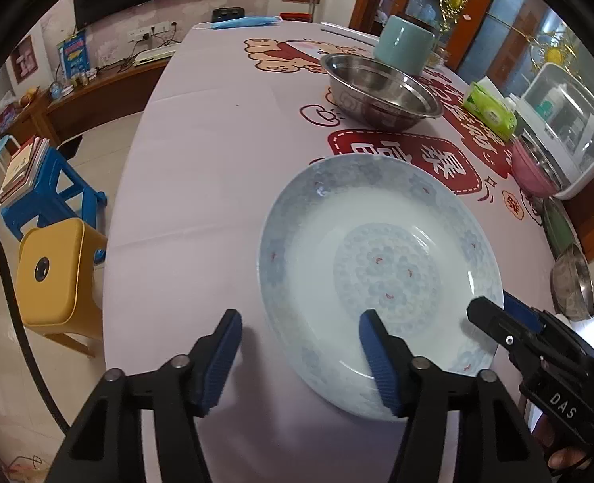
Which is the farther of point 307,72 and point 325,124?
point 307,72

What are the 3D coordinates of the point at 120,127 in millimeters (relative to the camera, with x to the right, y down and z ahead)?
(-1235, -821, 1242)

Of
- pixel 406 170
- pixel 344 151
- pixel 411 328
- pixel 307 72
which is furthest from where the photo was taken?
pixel 307 72

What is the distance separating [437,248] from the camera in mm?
176

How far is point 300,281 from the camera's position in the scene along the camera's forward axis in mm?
143

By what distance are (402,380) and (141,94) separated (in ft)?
6.338

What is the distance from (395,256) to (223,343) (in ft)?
0.430

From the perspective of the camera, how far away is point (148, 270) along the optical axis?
0.449 feet

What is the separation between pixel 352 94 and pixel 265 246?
18.1 cm

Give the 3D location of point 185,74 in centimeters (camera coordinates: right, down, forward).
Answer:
(-16.1, -24.7, 26.7)

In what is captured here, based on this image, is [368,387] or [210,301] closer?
[368,387]

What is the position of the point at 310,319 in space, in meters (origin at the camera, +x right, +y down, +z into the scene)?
(0.008, 0.045, 0.137)

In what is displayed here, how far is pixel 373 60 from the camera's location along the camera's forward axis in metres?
0.256

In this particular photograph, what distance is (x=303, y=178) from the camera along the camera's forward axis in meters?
0.149

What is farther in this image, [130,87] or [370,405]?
[130,87]

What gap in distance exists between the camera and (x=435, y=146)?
0.258 metres

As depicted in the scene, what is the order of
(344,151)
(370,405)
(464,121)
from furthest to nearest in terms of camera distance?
(464,121)
(344,151)
(370,405)

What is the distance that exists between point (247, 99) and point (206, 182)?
13.2cm

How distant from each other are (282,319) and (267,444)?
0.248 ft

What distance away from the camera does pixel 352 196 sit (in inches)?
6.78

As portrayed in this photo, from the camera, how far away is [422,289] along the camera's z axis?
0.159 m

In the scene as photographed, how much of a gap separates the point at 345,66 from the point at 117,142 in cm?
159.1

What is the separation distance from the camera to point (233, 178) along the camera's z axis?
7.12 inches
